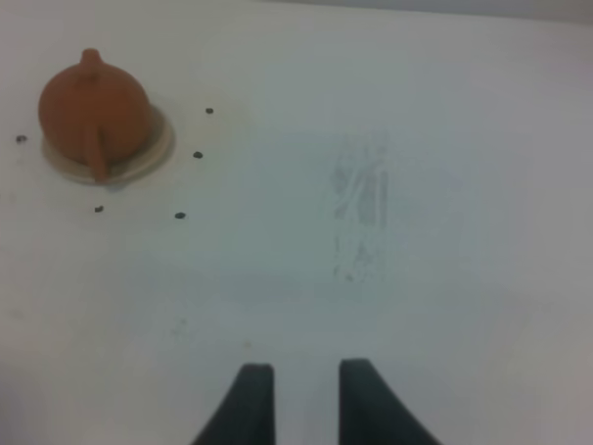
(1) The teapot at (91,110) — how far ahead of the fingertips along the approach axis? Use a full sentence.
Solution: For the fingertips to be even with the teapot at (91,110), the arm must advance 36.1 centimeters.
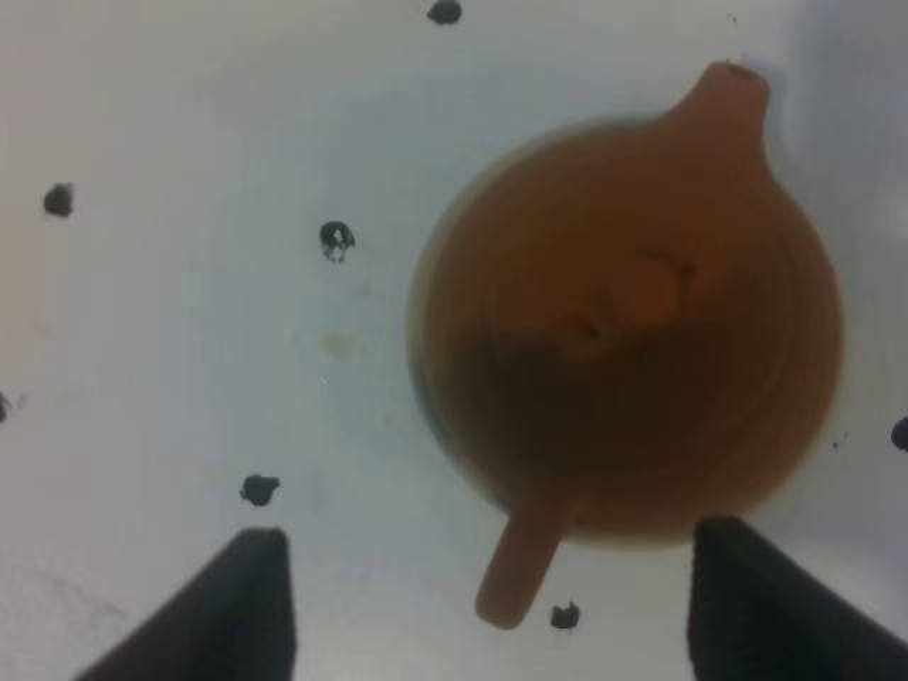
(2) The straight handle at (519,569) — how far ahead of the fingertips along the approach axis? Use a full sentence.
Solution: For the fingertips to be even with the straight handle at (519,569), the arm must advance 3.9 centimeters.
